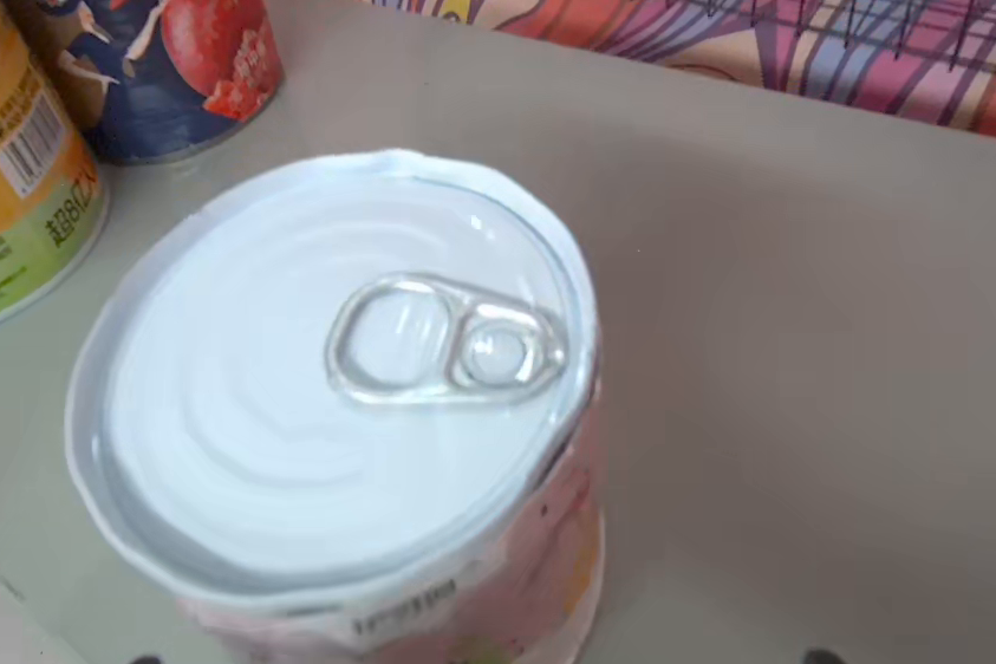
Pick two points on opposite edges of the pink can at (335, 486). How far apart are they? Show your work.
Physical size ≈ 6.5 cm
Opposite edges: (187, 616), (586, 268)
Size in pixels = √((586 − 187)² + (616 − 268)²) = 529 px
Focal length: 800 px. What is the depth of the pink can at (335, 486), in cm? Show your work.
Depth = focal length × physical size ÷ size in pixels = 800 × 6.5 ÷ 529 = 9.8 cm
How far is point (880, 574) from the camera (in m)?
0.14
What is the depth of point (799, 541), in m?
0.14
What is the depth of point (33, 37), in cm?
22.8
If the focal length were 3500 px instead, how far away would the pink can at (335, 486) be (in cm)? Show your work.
Depth = focal length × physical size ÷ size in pixels = 3500 × 6.5 ÷ 529 = 43.0 cm
